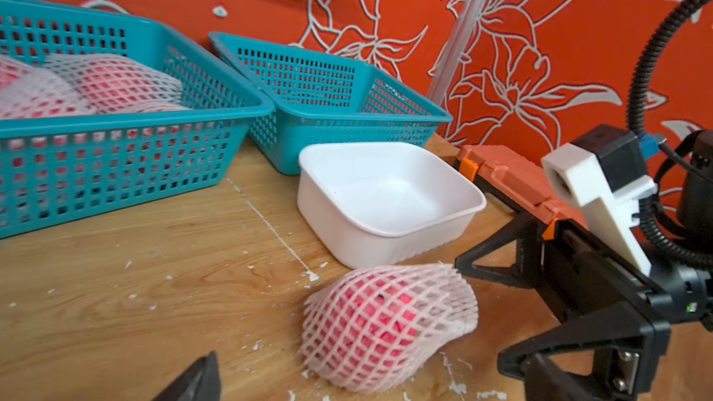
Q: Is the teal basket @ x=53, y=157 right of the gripper or left of it?
A: left
Q: How much further along its pointing direction must the tool tip go to reach the level of the teal basket @ x=53, y=157? I need it in m. Just the number.
A: 0.149
